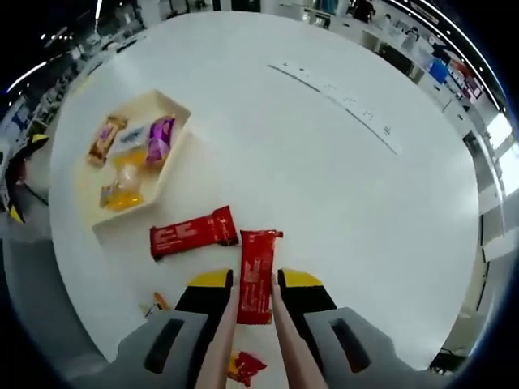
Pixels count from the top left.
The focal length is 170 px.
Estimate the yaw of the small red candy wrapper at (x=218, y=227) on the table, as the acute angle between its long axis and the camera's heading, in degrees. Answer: 68°.
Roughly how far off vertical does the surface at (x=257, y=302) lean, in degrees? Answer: 70°.
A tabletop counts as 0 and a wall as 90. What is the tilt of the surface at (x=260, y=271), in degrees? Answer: 10°.
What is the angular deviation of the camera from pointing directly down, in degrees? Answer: 20°.
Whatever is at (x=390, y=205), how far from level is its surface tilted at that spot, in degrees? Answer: 0°.
